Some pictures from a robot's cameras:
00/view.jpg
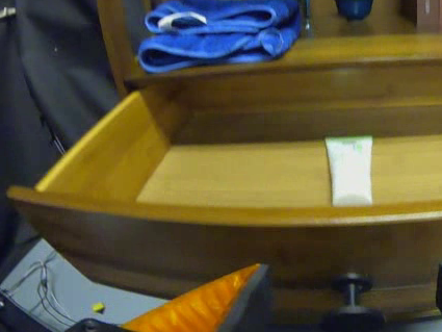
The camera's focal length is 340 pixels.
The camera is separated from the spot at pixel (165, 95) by 46.3 cm.
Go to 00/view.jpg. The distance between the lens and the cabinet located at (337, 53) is 33.4 cm.
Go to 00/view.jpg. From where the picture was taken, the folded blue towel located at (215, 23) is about 36.8 cm away.
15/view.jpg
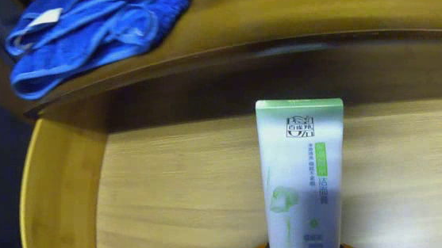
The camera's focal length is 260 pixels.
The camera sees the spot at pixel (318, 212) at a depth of 9.9 cm.
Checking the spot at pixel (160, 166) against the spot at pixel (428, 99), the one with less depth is the spot at pixel (428, 99).
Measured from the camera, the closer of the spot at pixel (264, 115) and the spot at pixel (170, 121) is the spot at pixel (264, 115).
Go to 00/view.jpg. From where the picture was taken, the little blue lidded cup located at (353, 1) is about 44.2 cm away.
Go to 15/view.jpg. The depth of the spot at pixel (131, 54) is 16.1 cm.
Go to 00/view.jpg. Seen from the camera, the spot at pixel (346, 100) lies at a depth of 44.8 cm.
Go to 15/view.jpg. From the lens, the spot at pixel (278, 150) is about 10.3 cm away.
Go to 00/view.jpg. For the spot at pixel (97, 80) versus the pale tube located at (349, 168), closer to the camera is the pale tube located at (349, 168).
